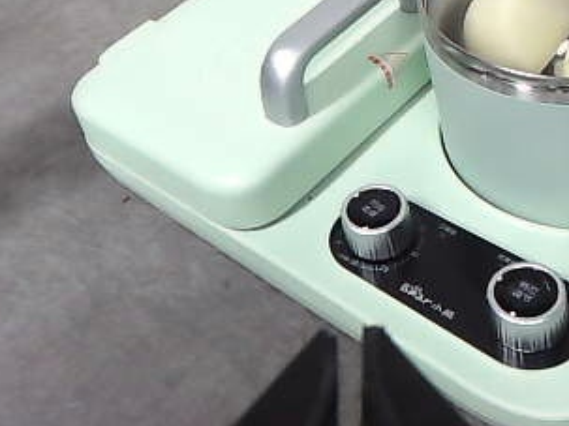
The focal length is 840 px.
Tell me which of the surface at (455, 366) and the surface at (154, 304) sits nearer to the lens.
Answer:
The surface at (455, 366).
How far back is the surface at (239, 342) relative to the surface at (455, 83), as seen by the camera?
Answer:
9.3 cm.
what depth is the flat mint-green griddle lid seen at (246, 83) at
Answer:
46.1 cm.
